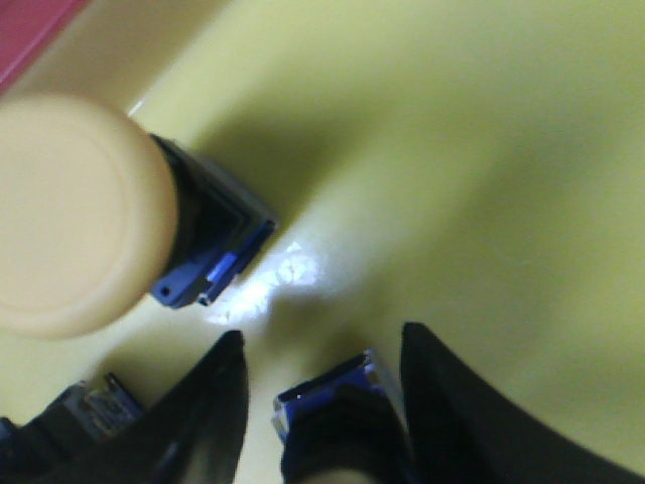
How should I move, left or right, to get my gripper in line with the yellow tray seen at (483, 151)? Use a full sentence. -> The yellow tray seen at (483, 151) lies to the gripper's right.
What about the yellow button seen at (329, 429), within 1 inch of the jaw tips? -> yes
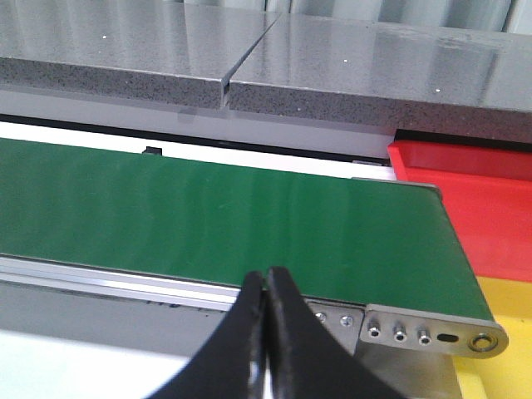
How should I move, left or right, to get my gripper in line with the yellow tray seen at (507, 308)? Use a full sentence. -> The yellow tray seen at (507, 308) lies to the gripper's right.
